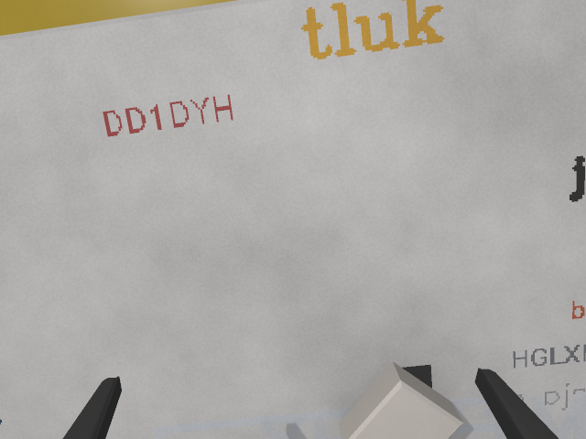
<question>What distance is the block @ 400,411 from the camera at? (Unit: mm)</question>
<answer>The distance from the camera to the block @ 400,411 is 174 millimeters.</answer>
<question>In this picture, how far from the camera is the spot at 351,422? (Unit: mm)</question>
<answer>The distance from the camera to the spot at 351,422 comes out to 184 millimeters.</answer>
<question>What distance is the spot at 368,434 from the camera at? (Unit: mm)</question>
<answer>The photo places the spot at 368,434 at a depth of 176 millimeters.</answer>
<question>Distance of the spot at 311,167 from the lens? (Unit: mm)</question>
<answer>The depth of the spot at 311,167 is 169 millimeters.</answer>
<question>For this image, is the spot at 18,85 less than 300 millimeters away from the camera?</question>
<answer>yep</answer>
<question>Find the distance between the spot at 111,121 and the camera. (Unit: mm)</question>
<answer>Relative to the camera, the spot at 111,121 sits at a depth of 164 millimeters.</answer>
<question>Along the viewing direction, how far away is the spot at 376,176? (Unit: mm)</question>
<answer>The spot at 376,176 sits 170 millimeters from the camera.</answer>
<question>distance from camera to the spot at 484,11? (Unit: mm)</question>
<answer>From the lens, the spot at 484,11 is about 158 millimeters away.</answer>
